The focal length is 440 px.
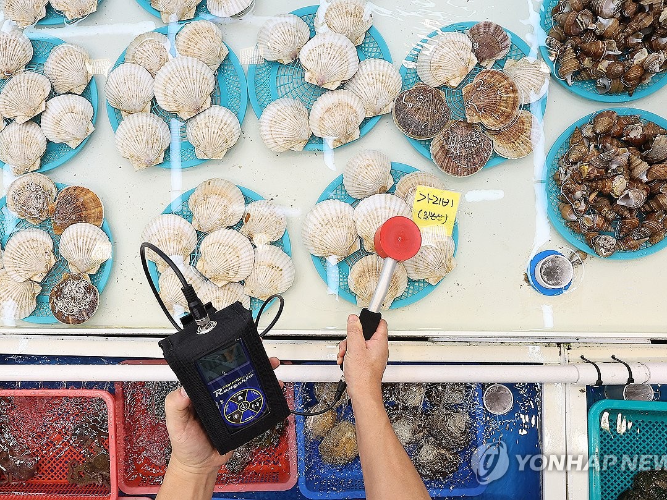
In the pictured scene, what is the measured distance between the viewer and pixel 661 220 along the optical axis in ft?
3.57

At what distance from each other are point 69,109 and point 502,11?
3.74 ft

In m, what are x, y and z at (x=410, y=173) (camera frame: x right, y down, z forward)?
(0.20, -0.19, 1.11)

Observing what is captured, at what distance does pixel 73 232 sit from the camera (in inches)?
43.1

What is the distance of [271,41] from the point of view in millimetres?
1091

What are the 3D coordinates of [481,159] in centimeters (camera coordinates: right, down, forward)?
(37, -23, 110)

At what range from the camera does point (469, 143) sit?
1091 millimetres

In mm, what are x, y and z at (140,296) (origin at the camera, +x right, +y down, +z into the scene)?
(-503, 120, 1137)

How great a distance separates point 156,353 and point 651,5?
4.85 ft

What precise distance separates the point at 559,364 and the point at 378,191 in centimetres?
63

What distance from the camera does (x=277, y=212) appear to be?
1111mm

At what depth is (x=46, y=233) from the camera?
3.70 feet

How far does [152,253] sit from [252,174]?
0.32 meters

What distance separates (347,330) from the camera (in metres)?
0.85

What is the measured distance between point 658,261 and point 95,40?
159 centimetres

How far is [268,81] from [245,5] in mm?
192

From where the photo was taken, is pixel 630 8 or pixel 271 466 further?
pixel 271 466

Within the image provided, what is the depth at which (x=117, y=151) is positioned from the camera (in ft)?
3.79

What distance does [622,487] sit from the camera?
47.7 inches
